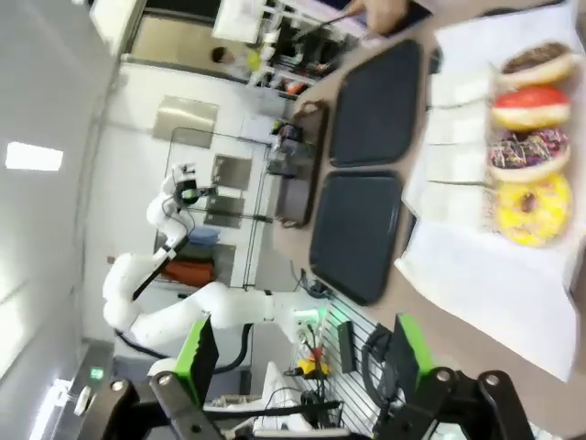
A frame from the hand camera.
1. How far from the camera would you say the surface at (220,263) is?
4.016 meters
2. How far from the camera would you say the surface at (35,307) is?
2.244 meters
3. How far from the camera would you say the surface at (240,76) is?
3.712 meters
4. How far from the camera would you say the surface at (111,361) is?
3.335 meters
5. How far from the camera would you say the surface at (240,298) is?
1.041 meters
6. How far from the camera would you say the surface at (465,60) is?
0.412 meters
